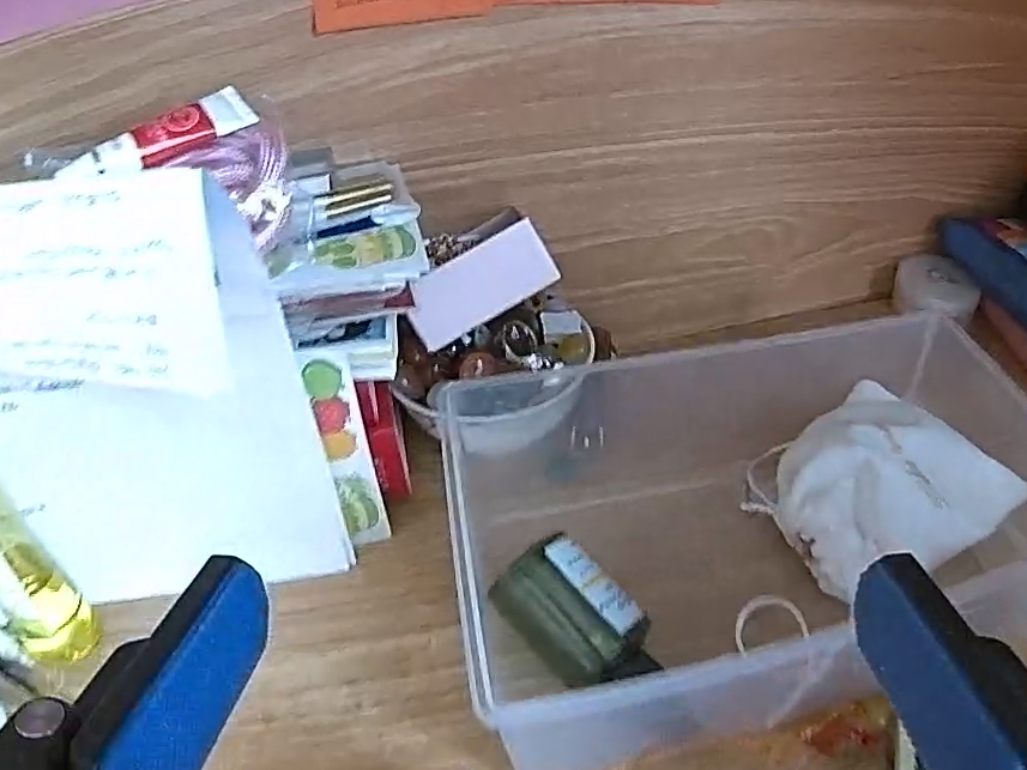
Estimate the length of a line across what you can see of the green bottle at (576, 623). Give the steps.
Real span: about 4.0 cm
Edges: (539, 657), (619, 586)
Span in pixels = sqrt((619 - 539)^2 + (657 - 586)^2) = 107 px
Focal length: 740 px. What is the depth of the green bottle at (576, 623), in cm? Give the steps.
Distance from the camera = focal length * real span / span in pixels = 740 * 4.0 / 107 = 27.7 cm
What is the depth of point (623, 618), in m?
0.257
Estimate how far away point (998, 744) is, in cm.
6.1
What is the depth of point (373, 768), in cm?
24.9
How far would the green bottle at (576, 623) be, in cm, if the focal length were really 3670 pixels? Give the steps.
Distance from the camera = focal length * real span / span in pixels = 3670 * 4.0 / 107 = 137.2 cm
